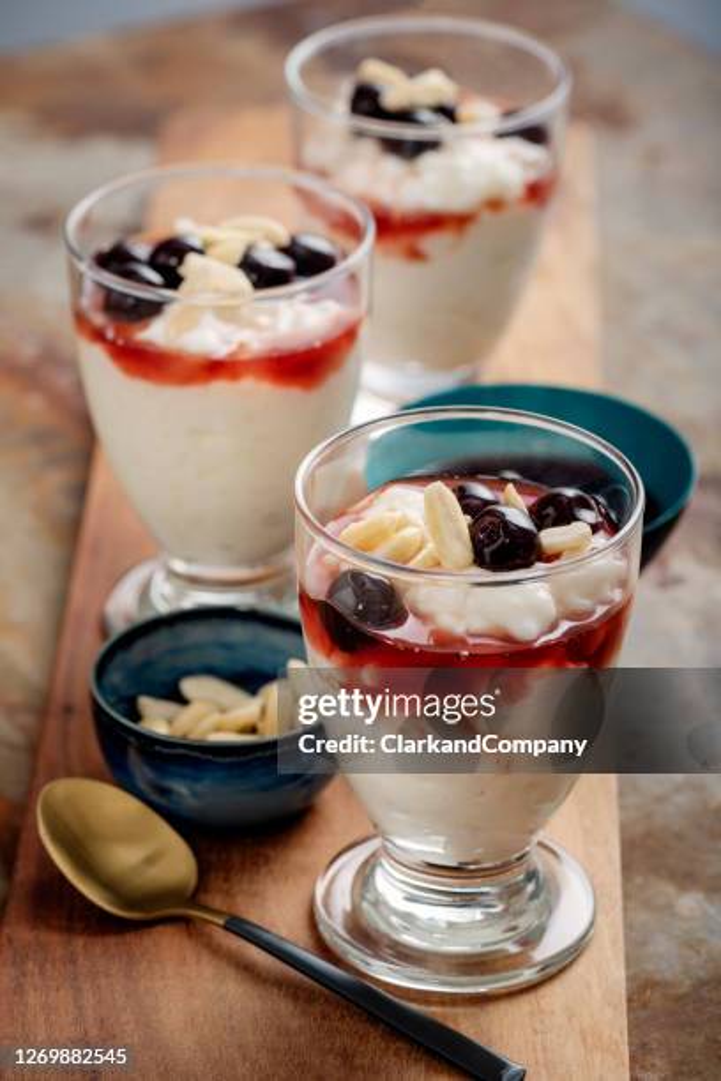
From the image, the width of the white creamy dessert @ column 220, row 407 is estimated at 67 mm.
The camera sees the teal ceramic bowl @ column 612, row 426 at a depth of 726 mm.
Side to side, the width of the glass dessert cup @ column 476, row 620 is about 66 mm.
